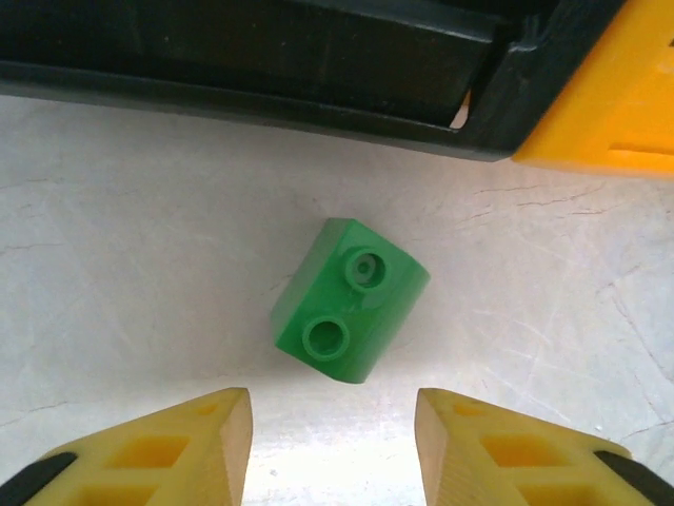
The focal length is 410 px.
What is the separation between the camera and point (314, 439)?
119 mm

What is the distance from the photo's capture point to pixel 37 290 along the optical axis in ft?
0.34

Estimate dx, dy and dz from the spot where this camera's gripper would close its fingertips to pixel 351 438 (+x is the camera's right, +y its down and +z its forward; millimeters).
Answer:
(5, 19, 29)

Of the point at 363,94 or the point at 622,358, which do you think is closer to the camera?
the point at 363,94

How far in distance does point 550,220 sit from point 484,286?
0.095 ft

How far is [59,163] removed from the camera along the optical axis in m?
0.10

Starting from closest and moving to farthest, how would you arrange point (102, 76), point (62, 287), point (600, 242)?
point (102, 76) → point (62, 287) → point (600, 242)

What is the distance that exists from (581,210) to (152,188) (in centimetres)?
12.6

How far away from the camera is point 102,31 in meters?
0.07

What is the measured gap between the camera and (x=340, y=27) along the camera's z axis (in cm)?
6.8

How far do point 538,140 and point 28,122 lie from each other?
0.389 feet

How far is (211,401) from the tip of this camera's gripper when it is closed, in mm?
28

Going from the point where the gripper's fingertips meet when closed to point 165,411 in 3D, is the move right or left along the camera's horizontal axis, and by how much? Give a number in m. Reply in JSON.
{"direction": "left", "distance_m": 0.032}

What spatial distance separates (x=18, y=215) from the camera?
102 millimetres

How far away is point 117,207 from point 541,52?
0.328 feet

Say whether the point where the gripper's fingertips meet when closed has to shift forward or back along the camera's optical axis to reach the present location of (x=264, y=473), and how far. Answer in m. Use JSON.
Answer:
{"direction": "forward", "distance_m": 0.025}

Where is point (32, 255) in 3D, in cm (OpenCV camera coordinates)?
(-7.5, 0.0, 10.3)

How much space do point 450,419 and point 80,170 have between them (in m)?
0.10

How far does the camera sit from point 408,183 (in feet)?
0.39

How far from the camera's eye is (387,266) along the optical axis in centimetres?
8.5

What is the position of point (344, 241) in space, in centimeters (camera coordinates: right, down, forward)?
(0.3, -0.3, 8.5)

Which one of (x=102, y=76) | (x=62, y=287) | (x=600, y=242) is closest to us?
(x=102, y=76)

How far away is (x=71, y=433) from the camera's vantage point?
108mm

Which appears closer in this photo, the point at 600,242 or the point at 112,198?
the point at 112,198

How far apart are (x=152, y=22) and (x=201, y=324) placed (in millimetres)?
72

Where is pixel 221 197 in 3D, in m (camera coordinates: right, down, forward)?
(-0.029, -0.015, 0.109)
